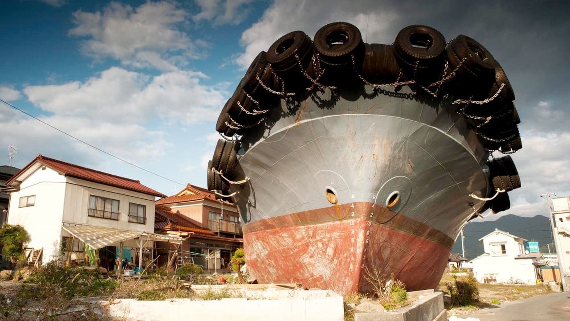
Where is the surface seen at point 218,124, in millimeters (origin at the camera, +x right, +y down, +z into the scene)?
(-1660, -911, 9703)

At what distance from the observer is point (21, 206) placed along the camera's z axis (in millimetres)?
22391

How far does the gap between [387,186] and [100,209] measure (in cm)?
1944

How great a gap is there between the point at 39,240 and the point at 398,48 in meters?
20.9

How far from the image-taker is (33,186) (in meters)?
22.2

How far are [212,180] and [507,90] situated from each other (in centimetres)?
728

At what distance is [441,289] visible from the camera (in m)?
18.8

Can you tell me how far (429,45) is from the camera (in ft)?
25.2

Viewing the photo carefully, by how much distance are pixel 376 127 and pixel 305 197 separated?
2.27 m

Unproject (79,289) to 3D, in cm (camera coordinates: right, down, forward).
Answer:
(-492, 308, 926)

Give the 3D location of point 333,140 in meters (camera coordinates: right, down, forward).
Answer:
(1.03, -0.43, 8.27)

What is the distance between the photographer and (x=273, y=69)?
8062 millimetres

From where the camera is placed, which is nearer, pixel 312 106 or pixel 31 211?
pixel 312 106

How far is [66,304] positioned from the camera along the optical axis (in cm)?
691

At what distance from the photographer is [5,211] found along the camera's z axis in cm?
2642

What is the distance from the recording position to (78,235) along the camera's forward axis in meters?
19.0

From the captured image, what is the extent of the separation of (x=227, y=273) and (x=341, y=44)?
20.9 m

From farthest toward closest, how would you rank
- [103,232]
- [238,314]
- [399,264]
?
[103,232], [399,264], [238,314]

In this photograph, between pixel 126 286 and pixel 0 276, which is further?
pixel 0 276

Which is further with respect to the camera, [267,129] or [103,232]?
[103,232]

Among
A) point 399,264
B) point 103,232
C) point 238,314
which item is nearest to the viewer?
point 238,314

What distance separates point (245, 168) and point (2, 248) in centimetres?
1745

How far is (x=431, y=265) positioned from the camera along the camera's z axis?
995 centimetres
